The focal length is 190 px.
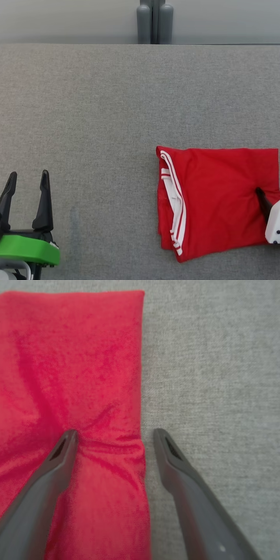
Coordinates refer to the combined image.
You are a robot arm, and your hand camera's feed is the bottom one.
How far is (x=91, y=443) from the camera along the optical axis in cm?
9.5

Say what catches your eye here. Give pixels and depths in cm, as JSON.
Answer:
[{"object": "garment", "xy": [76, 396], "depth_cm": 9.7}]

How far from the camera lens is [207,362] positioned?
0.347ft

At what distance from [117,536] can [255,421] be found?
0.264 ft

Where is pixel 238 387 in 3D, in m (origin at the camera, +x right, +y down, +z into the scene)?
(0.047, -0.016, 0.102)

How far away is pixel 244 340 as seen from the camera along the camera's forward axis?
0.109 meters

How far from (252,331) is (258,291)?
0.095ft

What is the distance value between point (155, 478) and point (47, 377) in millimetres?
75

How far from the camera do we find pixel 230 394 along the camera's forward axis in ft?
0.331

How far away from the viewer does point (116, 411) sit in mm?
95

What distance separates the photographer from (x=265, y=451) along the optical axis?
0.309 ft

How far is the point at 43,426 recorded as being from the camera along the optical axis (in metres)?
0.092

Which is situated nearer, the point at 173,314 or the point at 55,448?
the point at 55,448

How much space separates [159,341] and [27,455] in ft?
0.307

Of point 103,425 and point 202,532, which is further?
point 103,425

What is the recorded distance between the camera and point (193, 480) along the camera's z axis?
0.247ft

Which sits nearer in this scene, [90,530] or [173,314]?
[90,530]

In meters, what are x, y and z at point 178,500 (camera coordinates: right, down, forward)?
(0.014, 0.031, 0.078)
